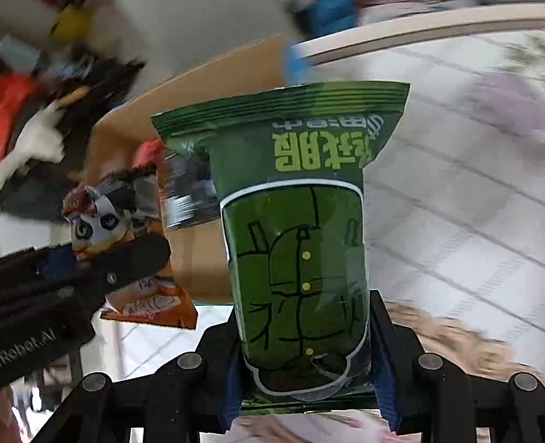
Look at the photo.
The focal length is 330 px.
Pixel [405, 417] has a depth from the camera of 6 cm.
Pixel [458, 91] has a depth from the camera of 29 cm.
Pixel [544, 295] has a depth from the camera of 22 cm.
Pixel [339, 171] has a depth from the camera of 8 cm.
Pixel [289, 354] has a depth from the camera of 9 cm.
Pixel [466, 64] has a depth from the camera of 29 cm.
